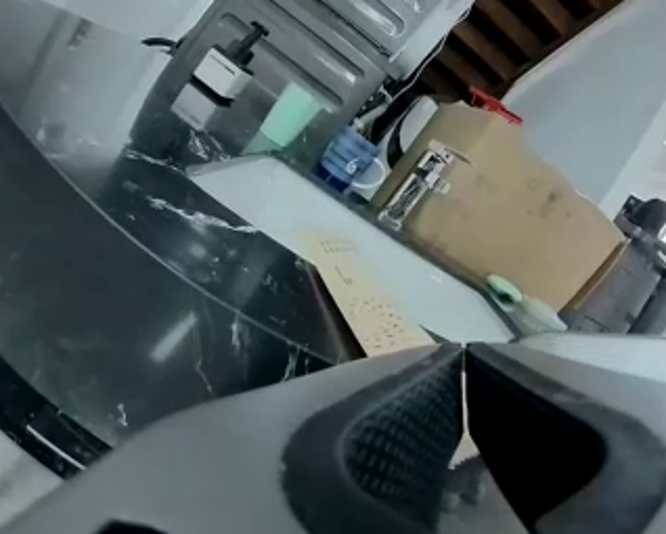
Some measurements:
How far into the scene is the point at x=499, y=336, counting from the camera in centimeters?
=> 39.3 cm
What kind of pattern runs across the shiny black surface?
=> White marble-like veins
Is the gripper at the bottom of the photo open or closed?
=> The gripper is closed, or very nearly so.
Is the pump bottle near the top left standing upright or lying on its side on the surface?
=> Upright
Find the distance between the box at x=507, y=210 and the camera. I need it in centimeters.
=> 58.7 cm
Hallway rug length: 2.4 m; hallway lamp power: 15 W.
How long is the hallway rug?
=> 2.4 m
Distance from the point at x=174, y=273 to the box at x=507, y=210 in centimeters?
=> 62.8 cm
